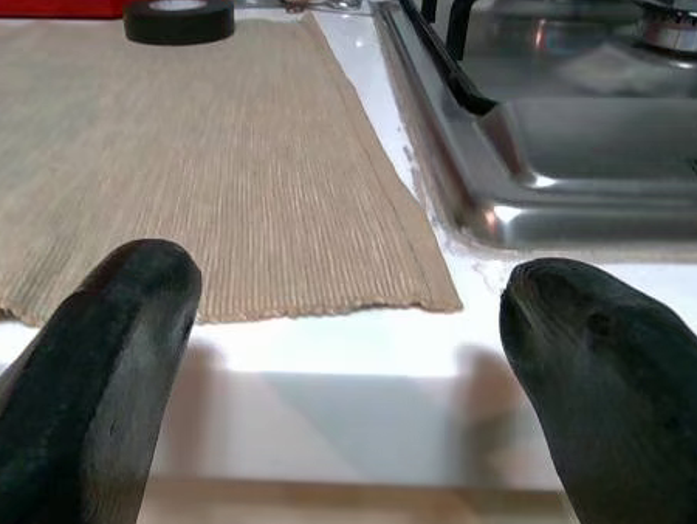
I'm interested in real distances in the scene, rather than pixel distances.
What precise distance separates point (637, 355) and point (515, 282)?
0.032 metres

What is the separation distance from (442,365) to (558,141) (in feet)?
0.319

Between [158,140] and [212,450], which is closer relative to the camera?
[212,450]

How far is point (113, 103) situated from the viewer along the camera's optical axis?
0.871 feet

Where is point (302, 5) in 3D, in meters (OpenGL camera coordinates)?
(-0.036, 0.200, -0.474)

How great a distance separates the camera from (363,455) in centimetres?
14.5

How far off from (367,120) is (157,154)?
0.288 ft

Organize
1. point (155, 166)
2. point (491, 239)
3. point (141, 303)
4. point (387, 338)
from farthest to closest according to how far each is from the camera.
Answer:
point (155, 166) > point (491, 239) > point (387, 338) > point (141, 303)

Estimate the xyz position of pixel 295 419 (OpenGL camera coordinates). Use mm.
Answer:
(-12, -34, -140)

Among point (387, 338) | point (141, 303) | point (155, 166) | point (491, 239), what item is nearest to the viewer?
point (141, 303)

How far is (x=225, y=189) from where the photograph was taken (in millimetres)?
198

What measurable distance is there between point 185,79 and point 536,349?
25.1cm

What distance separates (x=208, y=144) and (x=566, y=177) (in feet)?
0.409

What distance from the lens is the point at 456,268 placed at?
16.6cm

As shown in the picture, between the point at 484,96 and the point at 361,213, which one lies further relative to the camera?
the point at 484,96

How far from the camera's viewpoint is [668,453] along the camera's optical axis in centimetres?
6.7

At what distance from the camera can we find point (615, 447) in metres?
0.076

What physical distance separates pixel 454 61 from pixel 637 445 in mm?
246

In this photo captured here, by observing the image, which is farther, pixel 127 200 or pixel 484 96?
pixel 484 96

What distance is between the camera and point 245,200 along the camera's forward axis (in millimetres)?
192

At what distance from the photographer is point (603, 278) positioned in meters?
0.091

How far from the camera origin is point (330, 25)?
0.423 metres

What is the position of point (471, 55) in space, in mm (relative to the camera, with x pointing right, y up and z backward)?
(63, 107, -324)
